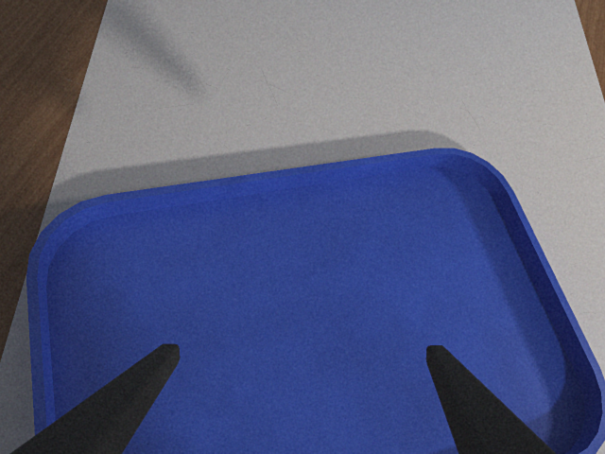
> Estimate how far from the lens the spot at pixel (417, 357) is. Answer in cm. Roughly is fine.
30
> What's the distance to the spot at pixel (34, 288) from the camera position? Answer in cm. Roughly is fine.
27
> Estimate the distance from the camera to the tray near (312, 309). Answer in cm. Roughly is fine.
30
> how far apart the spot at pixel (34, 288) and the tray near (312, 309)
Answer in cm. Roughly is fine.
14
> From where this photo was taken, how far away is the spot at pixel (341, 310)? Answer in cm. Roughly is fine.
30
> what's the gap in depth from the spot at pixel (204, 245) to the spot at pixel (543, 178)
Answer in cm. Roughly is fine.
6
